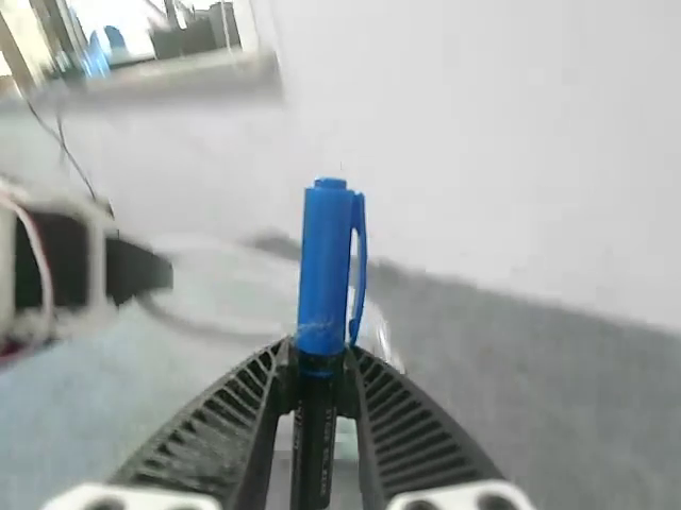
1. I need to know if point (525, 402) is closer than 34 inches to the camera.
Yes
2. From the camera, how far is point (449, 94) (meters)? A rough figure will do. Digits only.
0.53
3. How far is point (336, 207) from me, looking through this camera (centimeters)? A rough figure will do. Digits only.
11
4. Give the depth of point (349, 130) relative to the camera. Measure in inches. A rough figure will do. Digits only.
26
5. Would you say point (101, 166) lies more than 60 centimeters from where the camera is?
Yes
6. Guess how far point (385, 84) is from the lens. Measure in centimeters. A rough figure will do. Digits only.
58
